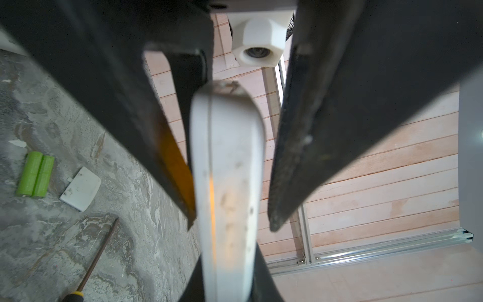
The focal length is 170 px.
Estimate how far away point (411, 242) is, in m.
0.644
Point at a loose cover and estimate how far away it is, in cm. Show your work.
Location: (81, 188)
Edges: (71, 182), (93, 198)
Size in the image = √((93 - 71)² + (198 - 182)²) = 27 px
Physical size ≈ 3.4 cm
Distance from the camera = focal length × physical size / size in the image = 170 × 3.4 / 27 = 21.4 cm
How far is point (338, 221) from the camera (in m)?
0.659
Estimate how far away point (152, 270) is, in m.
0.320
